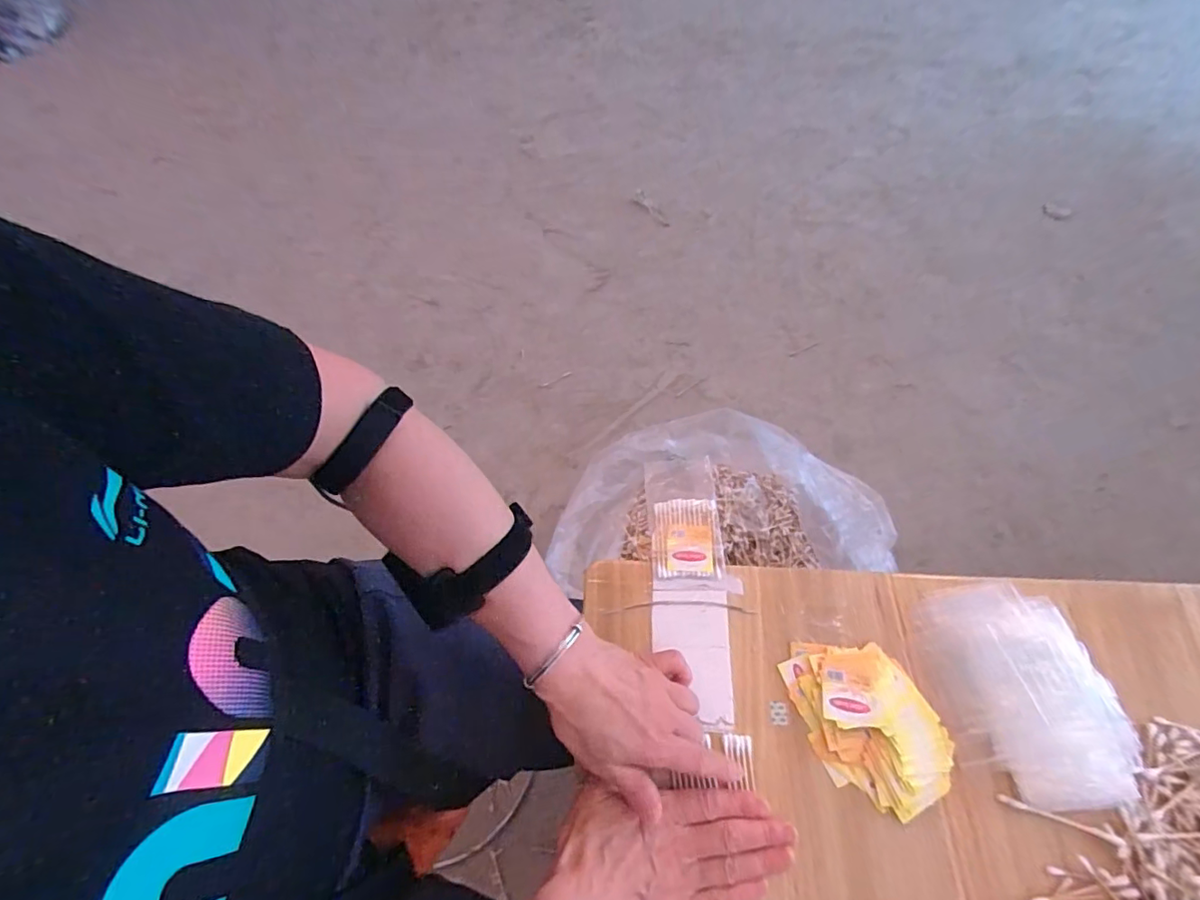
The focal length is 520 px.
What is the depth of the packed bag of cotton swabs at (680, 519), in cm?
48.6
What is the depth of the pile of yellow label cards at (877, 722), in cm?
39.9
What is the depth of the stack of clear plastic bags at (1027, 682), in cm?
40.3
